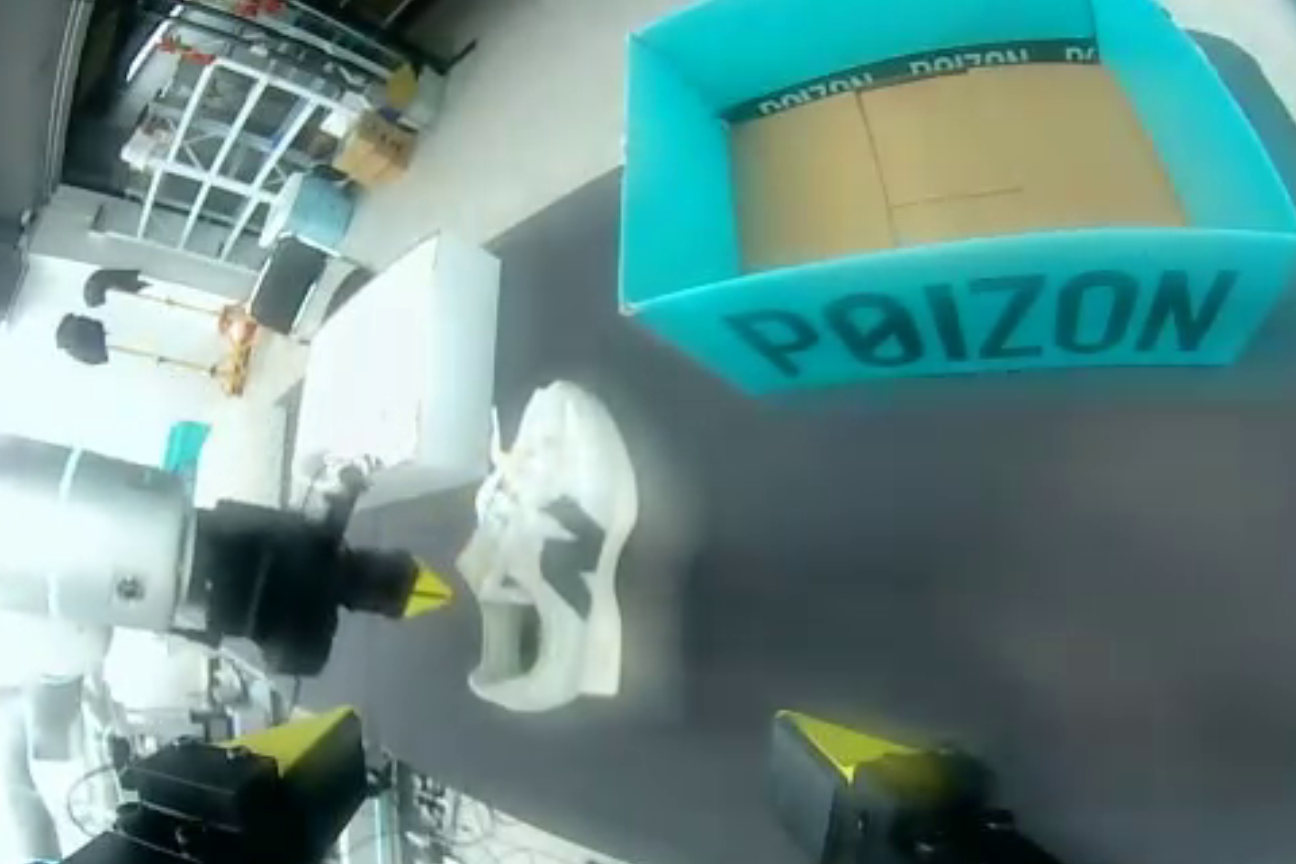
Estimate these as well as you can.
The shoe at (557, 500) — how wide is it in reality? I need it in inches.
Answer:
About 5.0 inches.
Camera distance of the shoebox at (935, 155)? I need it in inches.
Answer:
About 12.3 inches.
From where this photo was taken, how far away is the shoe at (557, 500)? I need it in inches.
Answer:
About 18.3 inches.
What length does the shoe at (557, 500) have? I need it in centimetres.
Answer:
About 28.3 centimetres.
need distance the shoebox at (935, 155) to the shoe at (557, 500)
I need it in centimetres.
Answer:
About 42.6 centimetres.
